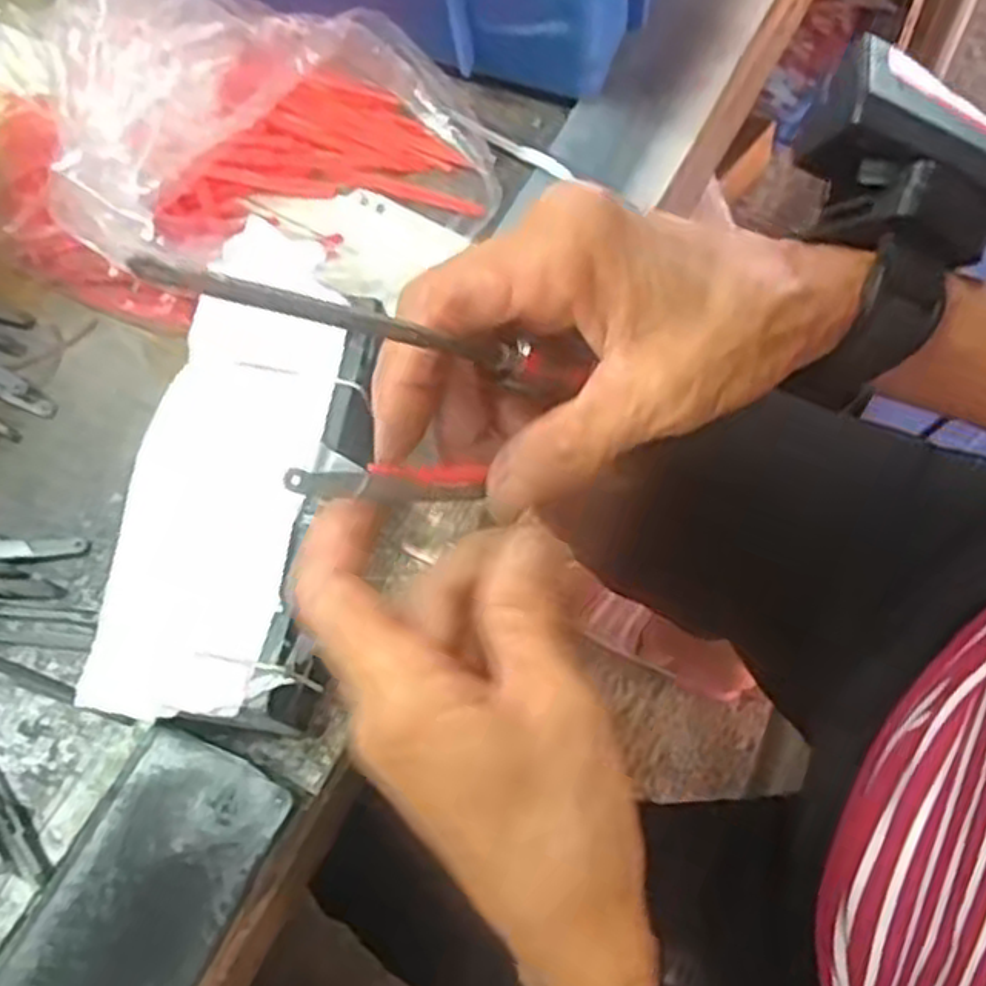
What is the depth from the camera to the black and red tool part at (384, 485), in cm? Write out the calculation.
Edge pixels: (283, 484), (485, 490)
Actual size across the line of sight: about 5.3 cm
Size in pixels = sqrt((485 - 283)^2 + (490 - 484)^2) = 202 px
Focal length: about 960 px
Distance = focal length * actual size / size in pixels = 960 * 5.3 / 202 = 25.2 cm
